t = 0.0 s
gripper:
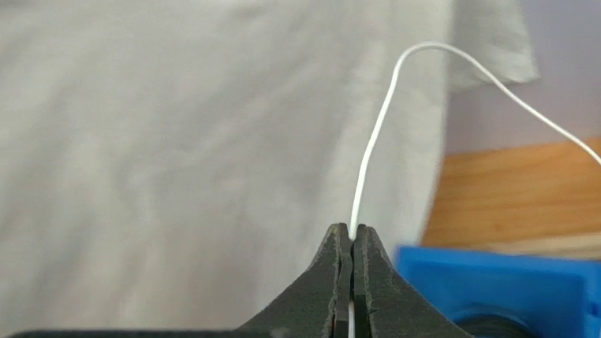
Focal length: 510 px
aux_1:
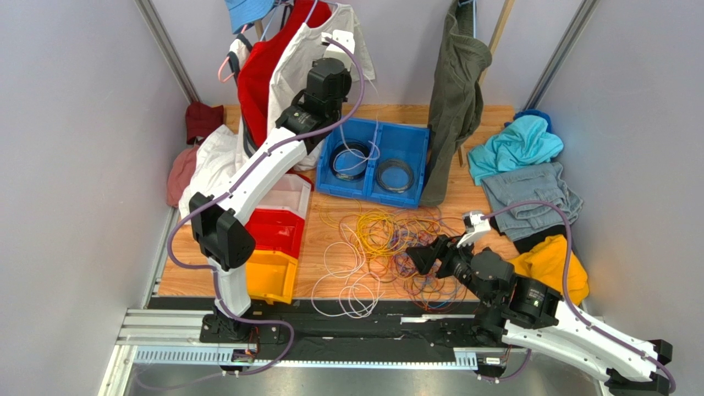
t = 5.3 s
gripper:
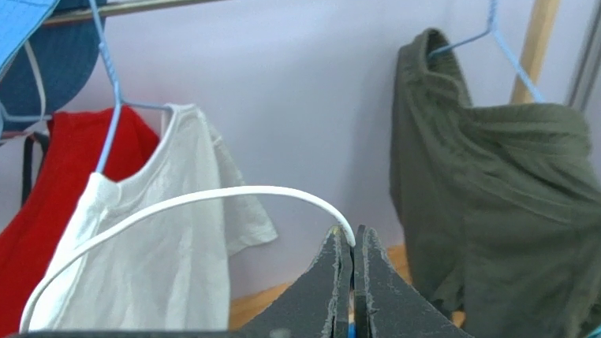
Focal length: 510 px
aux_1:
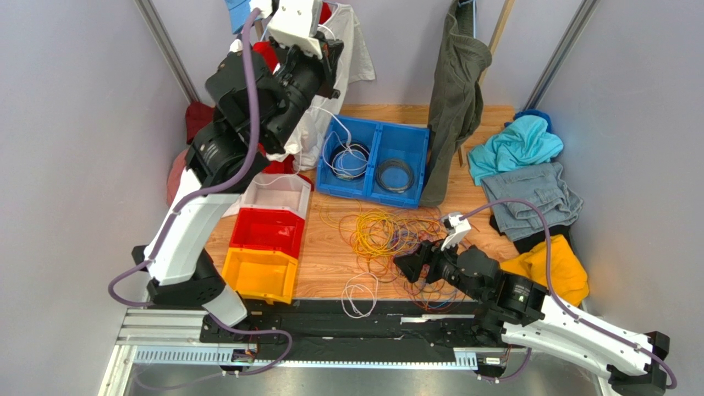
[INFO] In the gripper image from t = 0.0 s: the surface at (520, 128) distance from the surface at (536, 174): 0.05 m.
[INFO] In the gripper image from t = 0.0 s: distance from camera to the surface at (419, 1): 0.32 m.
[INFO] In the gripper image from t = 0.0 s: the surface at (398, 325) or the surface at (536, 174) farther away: The surface at (536, 174).
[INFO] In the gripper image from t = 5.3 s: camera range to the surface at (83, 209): 0.35 m.
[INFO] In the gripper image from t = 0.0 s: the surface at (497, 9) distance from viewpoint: 0.39 m.
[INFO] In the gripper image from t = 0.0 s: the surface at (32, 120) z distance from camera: 0.11 m.
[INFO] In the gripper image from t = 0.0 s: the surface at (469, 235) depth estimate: 0.51 m.
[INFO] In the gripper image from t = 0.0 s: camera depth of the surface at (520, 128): 0.52 m.
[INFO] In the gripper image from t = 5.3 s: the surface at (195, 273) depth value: 0.66 m.
